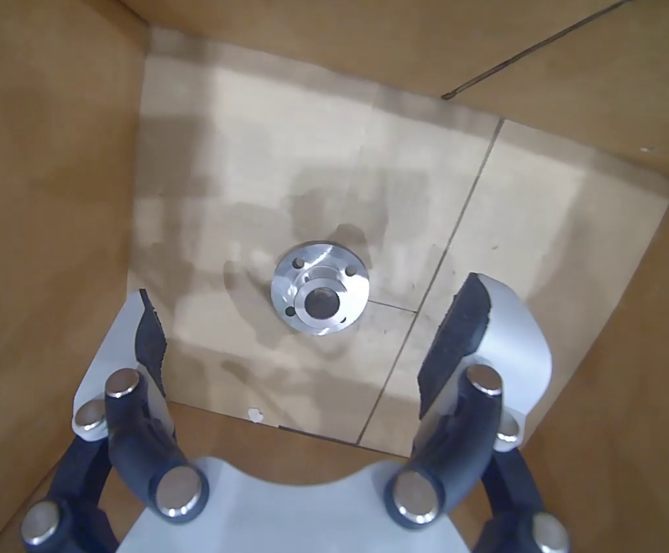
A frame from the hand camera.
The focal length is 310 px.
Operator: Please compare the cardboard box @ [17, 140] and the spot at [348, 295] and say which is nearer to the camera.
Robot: Going with the cardboard box @ [17, 140].
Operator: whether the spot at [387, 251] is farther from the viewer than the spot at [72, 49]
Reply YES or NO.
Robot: YES
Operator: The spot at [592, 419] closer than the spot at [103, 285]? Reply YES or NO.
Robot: NO
